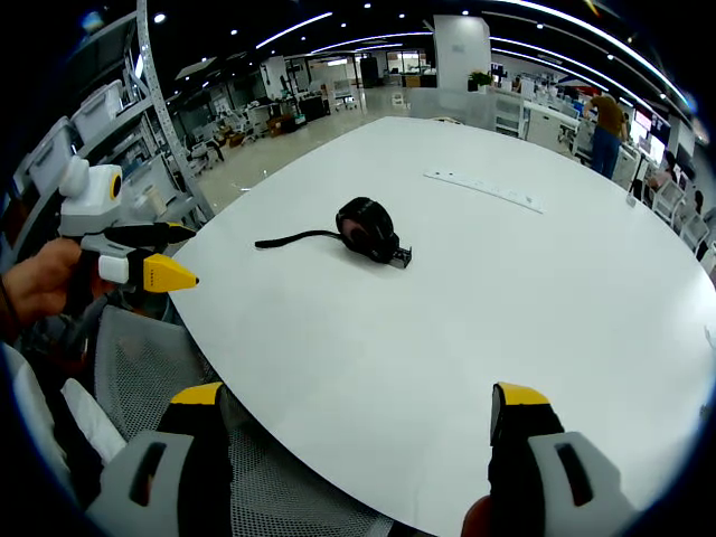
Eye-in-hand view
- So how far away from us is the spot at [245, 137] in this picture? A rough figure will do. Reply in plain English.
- Around 404 cm.
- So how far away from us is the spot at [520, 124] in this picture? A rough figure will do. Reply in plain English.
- Around 188 cm.
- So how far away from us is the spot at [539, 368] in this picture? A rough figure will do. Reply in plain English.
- Around 21 cm.
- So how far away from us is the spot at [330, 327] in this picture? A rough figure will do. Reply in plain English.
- Around 30 cm.
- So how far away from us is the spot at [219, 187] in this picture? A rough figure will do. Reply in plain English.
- Around 265 cm.
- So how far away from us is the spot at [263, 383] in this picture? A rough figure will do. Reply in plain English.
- Around 26 cm.
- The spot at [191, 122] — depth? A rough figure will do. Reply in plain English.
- The camera is 335 cm from the spot at [191, 122].
